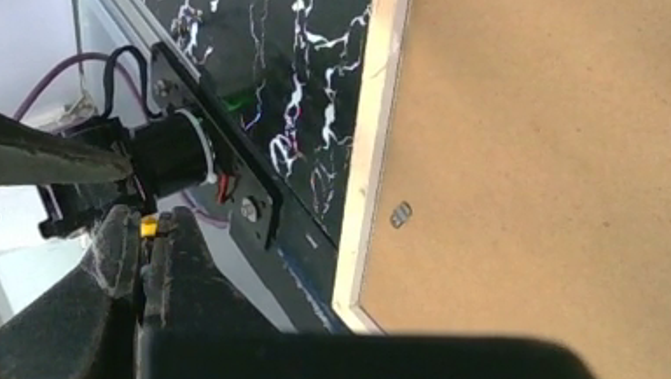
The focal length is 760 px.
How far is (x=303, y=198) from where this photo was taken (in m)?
0.521

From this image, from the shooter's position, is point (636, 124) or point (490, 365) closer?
point (490, 365)

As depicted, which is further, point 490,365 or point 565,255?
point 565,255

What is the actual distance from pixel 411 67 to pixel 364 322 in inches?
7.16

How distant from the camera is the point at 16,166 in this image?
27.2cm

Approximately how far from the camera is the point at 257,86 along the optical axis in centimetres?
51.6

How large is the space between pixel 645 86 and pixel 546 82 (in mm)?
40

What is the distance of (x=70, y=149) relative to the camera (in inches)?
10.64

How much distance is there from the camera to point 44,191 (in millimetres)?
532

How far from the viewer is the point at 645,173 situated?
0.280 m

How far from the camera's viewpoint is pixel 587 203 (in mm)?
306

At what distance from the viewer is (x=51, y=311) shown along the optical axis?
0.087 m

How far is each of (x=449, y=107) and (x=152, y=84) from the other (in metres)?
0.394

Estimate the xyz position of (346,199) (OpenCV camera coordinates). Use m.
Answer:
(0.004, 0.005, 0.434)

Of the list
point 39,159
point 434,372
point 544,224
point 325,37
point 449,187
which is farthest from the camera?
point 325,37

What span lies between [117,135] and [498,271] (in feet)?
1.038

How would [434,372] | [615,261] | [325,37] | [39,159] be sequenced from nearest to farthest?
[434,372] → [39,159] → [615,261] → [325,37]

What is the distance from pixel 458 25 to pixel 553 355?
300mm

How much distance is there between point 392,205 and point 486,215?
0.230 ft

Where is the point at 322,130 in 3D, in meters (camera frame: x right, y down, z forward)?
(-0.010, -0.037, 0.467)

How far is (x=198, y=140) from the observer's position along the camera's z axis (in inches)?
23.50

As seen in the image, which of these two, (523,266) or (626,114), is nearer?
(626,114)

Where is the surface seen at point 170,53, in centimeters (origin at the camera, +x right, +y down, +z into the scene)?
(-14.1, -11.6, 62.8)
